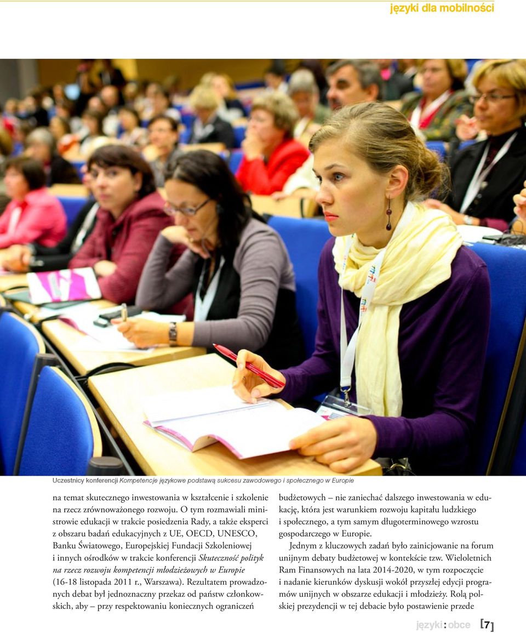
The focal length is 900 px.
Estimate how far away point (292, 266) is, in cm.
216.3
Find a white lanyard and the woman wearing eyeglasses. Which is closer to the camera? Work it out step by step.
White lanyard: pixel (364, 305), depth: about 154.8 cm
Woman wearing eyeglasses: pixel (218, 269), depth: about 210.2 cm
Compare the depths: 154.8 < 210.2
Answer: white lanyard
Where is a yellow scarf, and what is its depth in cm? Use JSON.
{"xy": [391, 292], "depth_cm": 151.6}
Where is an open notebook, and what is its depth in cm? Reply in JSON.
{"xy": [227, 421], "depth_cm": 143.7}
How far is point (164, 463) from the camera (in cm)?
138.7
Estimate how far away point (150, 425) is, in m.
1.486
